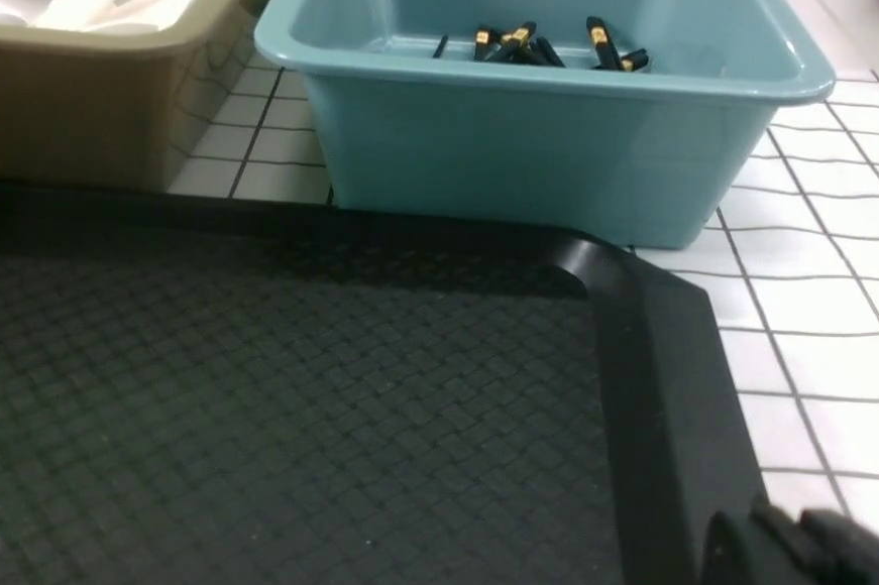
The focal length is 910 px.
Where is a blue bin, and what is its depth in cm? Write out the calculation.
Location: (546, 160)
Endpoints: (310, 104), (803, 104)
Span in pixels = 803 − 310 = 493 px
Actual span ≈ 18.8 cm
Distance from the camera = focal length × actual span / span in pixels = 910 × 18.8 / 493 = 34.7 cm
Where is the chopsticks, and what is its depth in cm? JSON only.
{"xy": [536, 47], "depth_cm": 54.9}
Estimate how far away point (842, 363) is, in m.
0.356
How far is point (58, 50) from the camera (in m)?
0.343
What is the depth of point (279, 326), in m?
0.356
